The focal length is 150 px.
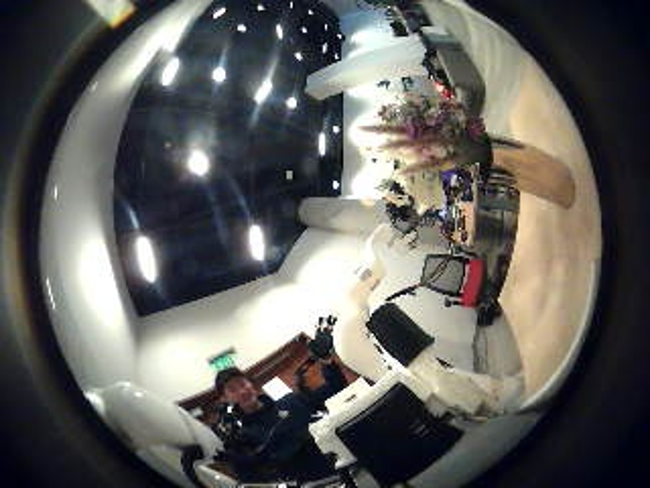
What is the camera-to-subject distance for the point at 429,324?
1521mm

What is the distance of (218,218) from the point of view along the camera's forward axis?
2.319 m

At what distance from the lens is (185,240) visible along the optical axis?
1.938 meters

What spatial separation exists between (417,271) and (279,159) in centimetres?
329.1

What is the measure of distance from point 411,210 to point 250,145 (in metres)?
3.052

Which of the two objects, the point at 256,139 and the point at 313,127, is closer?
the point at 256,139

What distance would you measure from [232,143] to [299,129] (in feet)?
5.639

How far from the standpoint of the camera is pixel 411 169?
0.239m

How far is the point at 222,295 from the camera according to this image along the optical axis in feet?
8.189

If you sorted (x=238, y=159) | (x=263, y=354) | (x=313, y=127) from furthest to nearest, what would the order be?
1. (x=313, y=127)
2. (x=238, y=159)
3. (x=263, y=354)

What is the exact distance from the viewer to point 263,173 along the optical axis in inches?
110.06

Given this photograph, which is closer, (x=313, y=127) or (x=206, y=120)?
(x=206, y=120)

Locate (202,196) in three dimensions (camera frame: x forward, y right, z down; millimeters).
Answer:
(2003, -1861, -695)

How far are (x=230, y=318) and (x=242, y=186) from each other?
7.417 feet

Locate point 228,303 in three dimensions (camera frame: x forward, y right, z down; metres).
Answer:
(2.333, -1.604, 1.117)

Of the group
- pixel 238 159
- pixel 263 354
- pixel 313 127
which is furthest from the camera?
pixel 313 127

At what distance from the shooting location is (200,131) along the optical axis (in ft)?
5.341

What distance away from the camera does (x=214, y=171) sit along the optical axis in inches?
80.74

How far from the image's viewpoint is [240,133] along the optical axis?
7.107ft

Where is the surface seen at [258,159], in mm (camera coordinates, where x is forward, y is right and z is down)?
(2631, -1172, -1549)

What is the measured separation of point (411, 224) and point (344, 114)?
192.99 inches

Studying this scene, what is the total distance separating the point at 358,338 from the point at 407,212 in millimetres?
340

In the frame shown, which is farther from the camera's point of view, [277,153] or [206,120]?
[277,153]
